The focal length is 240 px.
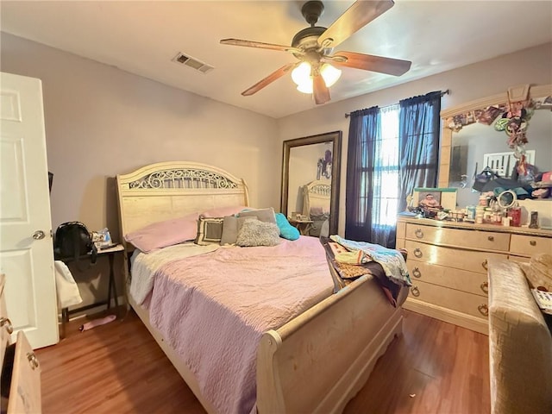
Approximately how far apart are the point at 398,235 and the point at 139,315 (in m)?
2.68

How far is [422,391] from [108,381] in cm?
205

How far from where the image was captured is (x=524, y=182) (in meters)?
2.12

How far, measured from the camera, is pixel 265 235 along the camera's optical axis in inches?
98.5

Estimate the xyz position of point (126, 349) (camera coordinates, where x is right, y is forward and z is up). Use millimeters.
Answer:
(-1188, 1927, -1133)

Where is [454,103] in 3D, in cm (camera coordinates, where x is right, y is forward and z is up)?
(184, 251, 107)

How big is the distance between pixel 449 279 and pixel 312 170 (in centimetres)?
216

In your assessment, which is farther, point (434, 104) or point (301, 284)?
point (434, 104)

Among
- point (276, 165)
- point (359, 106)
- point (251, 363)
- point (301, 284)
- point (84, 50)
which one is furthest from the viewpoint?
point (276, 165)

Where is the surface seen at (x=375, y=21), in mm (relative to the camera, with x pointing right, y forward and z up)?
(727, 1772, 1357)

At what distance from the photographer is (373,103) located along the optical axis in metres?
3.06

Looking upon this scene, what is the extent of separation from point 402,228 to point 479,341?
3.64 ft

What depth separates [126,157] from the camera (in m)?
2.64

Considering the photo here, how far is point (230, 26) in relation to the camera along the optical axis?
72.3 inches

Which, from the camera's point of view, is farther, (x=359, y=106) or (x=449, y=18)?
(x=359, y=106)

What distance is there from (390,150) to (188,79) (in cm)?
249

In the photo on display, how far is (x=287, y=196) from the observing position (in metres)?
4.10

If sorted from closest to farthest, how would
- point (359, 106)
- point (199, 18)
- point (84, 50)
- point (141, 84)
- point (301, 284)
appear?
point (301, 284)
point (199, 18)
point (84, 50)
point (141, 84)
point (359, 106)

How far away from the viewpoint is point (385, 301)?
1798mm

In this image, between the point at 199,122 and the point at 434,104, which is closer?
the point at 434,104

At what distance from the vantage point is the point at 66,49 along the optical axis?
7.20 ft

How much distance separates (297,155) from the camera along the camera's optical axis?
12.9 feet

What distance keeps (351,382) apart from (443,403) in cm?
60
